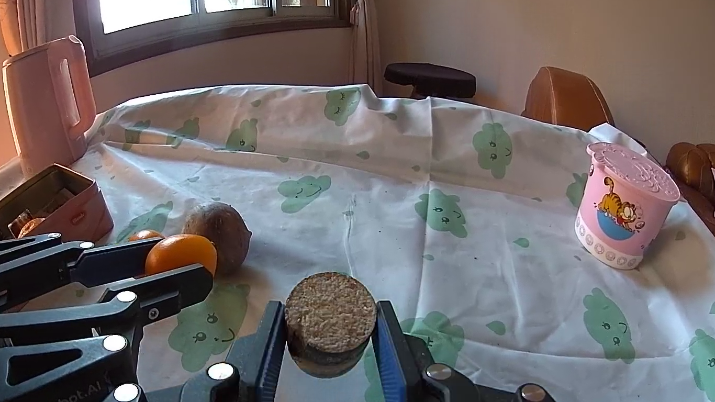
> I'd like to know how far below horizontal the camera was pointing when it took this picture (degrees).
32
